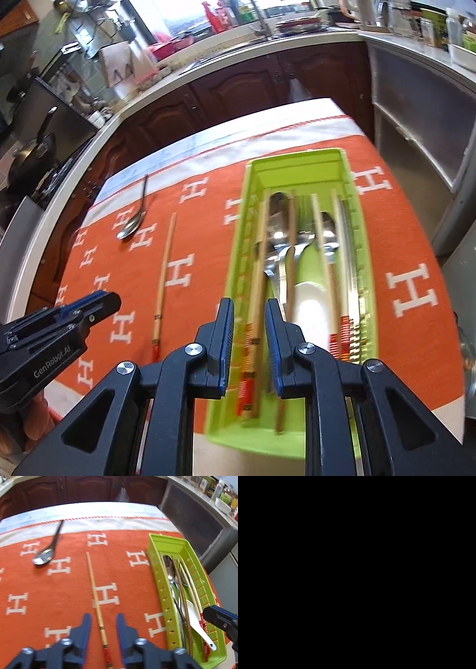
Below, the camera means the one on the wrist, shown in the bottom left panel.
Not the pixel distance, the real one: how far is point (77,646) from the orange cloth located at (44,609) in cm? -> About 16.5 cm
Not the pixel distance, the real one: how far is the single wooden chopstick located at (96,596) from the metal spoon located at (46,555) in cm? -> About 14.7 cm
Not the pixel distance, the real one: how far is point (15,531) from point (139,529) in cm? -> About 38.3 cm
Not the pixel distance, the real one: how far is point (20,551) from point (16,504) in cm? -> About 66.1 cm
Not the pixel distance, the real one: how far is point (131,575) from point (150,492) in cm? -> About 91.0 cm
